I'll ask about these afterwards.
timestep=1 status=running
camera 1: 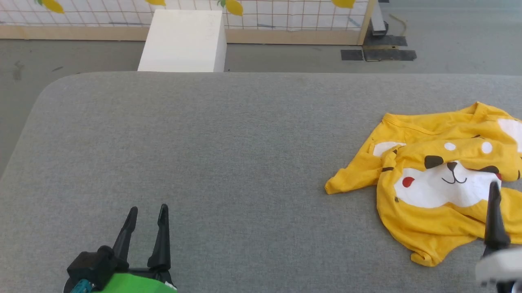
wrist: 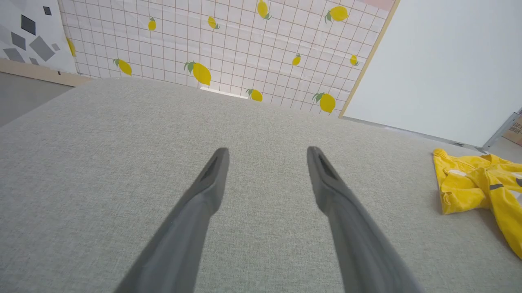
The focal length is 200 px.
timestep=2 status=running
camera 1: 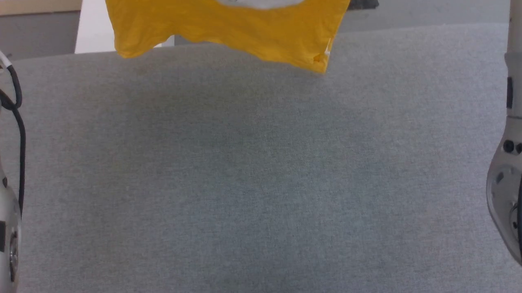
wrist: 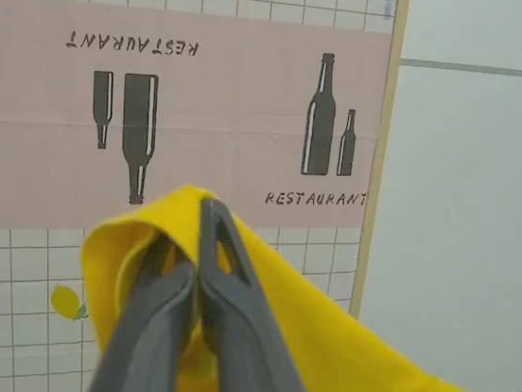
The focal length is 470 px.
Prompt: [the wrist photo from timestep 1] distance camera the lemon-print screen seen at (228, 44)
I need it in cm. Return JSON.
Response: {"result_cm": 79.7}

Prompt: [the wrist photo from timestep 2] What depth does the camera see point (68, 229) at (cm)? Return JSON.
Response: {"result_cm": 59.9}

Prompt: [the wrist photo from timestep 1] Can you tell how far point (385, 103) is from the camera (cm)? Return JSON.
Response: {"result_cm": 111.7}

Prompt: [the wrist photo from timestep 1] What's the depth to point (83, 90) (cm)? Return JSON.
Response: {"result_cm": 32.5}

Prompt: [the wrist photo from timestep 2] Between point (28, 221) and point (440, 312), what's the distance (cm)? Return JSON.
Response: {"result_cm": 93.9}

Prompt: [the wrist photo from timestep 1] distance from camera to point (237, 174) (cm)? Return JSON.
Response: {"result_cm": 22.7}

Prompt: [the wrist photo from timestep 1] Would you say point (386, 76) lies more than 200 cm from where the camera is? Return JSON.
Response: {"result": false}

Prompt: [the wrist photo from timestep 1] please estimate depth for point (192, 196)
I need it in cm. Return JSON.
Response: {"result_cm": 7.9}

